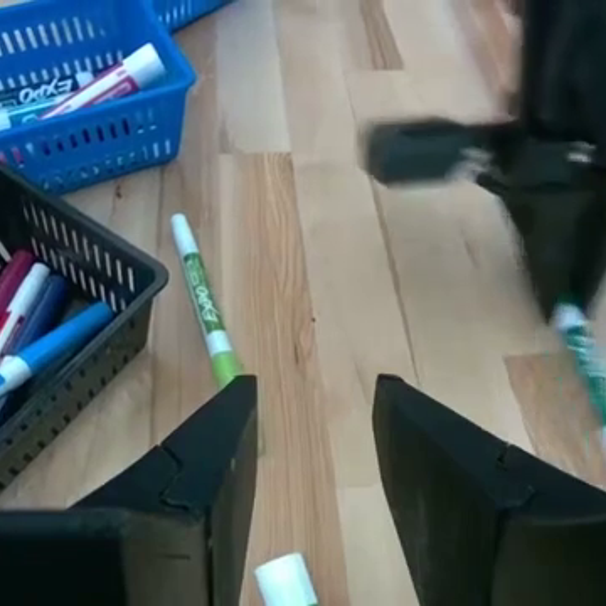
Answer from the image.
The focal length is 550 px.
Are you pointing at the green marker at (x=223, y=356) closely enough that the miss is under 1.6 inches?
No

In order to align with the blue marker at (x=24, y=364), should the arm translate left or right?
Left

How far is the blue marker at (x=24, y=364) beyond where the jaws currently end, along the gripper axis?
4.3 inches

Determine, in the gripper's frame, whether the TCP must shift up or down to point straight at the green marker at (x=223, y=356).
Down

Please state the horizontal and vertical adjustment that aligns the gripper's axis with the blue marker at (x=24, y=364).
4.4 inches to the left; 1.7 inches down

